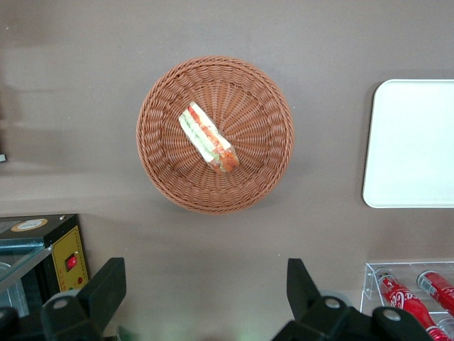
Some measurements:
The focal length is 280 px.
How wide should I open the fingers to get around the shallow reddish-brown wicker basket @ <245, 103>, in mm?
288 millimeters
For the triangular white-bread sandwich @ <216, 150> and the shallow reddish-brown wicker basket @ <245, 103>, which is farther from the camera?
the shallow reddish-brown wicker basket
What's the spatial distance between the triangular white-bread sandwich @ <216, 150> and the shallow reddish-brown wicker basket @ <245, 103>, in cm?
14.7 centimeters
